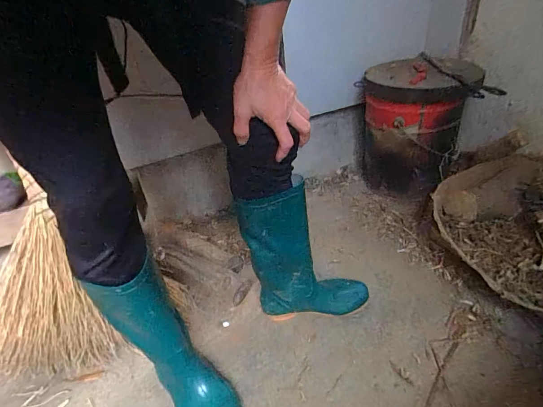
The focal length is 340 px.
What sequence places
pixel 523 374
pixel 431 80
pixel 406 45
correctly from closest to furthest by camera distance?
pixel 523 374 < pixel 431 80 < pixel 406 45

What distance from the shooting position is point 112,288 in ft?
1.52

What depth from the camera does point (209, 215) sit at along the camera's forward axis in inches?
42.68

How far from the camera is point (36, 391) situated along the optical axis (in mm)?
672

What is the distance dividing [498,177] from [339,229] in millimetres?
453

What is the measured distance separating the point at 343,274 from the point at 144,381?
501 mm

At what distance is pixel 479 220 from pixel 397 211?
0.21m

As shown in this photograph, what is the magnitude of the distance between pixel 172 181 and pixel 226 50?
24.98 inches

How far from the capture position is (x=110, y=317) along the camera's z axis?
0.53 meters

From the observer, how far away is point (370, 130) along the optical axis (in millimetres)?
1026

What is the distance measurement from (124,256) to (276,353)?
15.33 inches

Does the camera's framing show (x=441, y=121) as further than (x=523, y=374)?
Yes

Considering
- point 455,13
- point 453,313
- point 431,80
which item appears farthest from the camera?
point 455,13

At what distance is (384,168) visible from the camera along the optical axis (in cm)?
113.1

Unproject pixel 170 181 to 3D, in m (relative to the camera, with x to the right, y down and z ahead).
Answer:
(-0.309, -0.068, 1.052)

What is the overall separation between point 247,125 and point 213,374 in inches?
17.67

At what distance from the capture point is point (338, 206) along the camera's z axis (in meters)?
1.12

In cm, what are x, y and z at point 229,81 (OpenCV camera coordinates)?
(-6.2, -18.1, 51.0)

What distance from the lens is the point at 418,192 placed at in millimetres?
1024

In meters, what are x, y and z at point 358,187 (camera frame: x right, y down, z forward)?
(0.300, -0.056, 1.176)

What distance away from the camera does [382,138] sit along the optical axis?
108.8 centimetres

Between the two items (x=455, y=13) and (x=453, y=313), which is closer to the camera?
(x=453, y=313)

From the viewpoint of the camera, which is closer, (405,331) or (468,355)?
(468,355)
